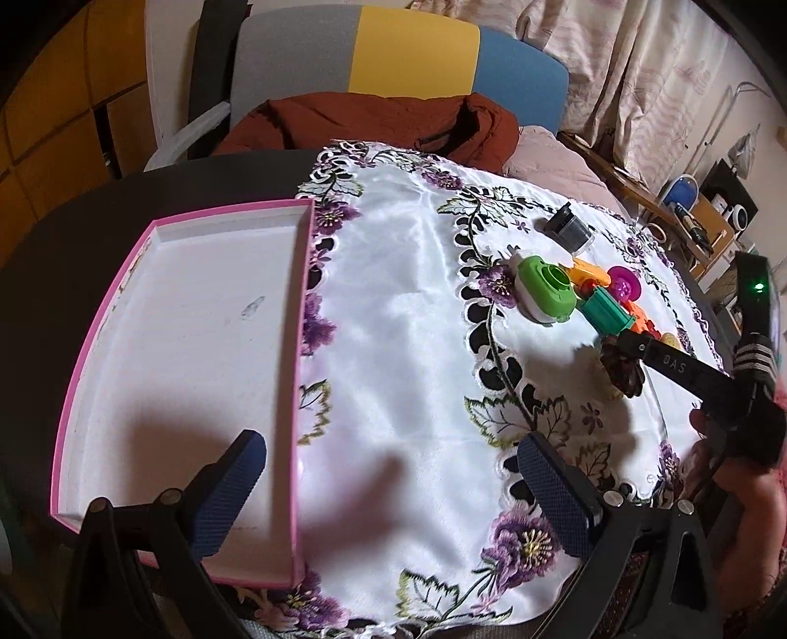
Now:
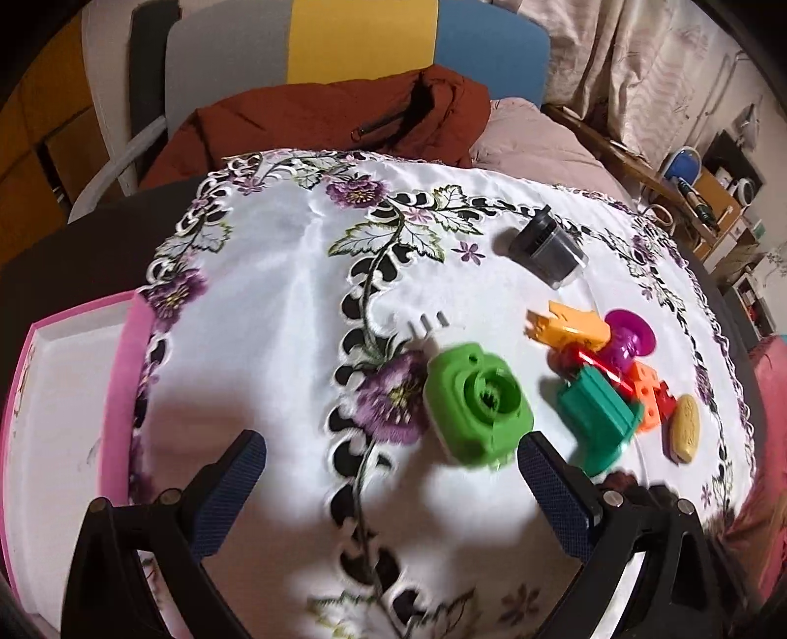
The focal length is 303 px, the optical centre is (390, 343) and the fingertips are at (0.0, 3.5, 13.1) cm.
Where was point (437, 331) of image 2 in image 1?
[519, 251]
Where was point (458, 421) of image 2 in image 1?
[542, 286]
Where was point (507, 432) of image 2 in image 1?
[569, 294]
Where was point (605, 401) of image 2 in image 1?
[612, 305]
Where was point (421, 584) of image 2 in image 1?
[535, 383]
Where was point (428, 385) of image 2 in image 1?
[520, 275]
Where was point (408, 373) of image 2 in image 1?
[503, 274]
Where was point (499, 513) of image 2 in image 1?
[564, 351]
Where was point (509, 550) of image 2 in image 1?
[572, 367]
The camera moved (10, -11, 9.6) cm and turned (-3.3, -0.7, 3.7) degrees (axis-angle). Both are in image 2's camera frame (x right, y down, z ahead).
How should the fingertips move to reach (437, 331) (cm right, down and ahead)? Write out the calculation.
Match in image 1: (519, 251)
Lens distortion: too large to triangulate
Depth ≈ 17.8 cm
Right of the camera = (x - centre x) * depth / focal length = (437 - 390) * 17.8 / 303 = 2.8 cm
Down from the camera = (y - centre y) * depth / focal length = (331 - 343) * 17.8 / 303 = -0.7 cm
From the fingertips = (right, down, depth) - fingertips = (2.8, -0.7, 17.8) - (0.0, 3.5, 13.1) = (2.8, -4.2, 4.7) cm
Between the fingers? no
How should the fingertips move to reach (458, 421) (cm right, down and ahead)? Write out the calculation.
Match in image 1: (542, 286)
Lens distortion: too large to triangulate
Depth ≈ 13.7 cm
Right of the camera ≈ 3.2 cm
Down from the camera ≈ 3.7 cm
From the fingertips = (right, down, depth) - fingertips = (3.2, 3.7, 13.7) - (0.0, 3.5, 13.1) = (3.2, 0.2, 0.6) cm
Between the fingers? maybe
